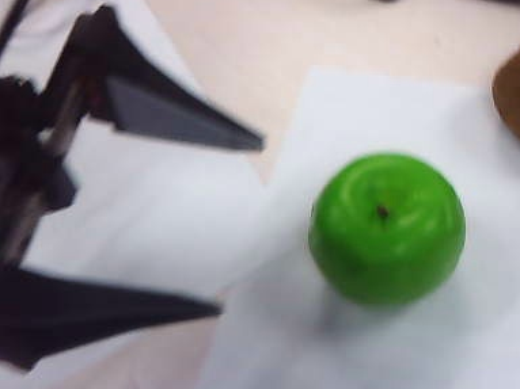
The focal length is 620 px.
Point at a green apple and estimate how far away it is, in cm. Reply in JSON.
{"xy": [388, 222], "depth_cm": 29.1}
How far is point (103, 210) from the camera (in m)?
0.396
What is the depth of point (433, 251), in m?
0.290
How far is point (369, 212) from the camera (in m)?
0.296
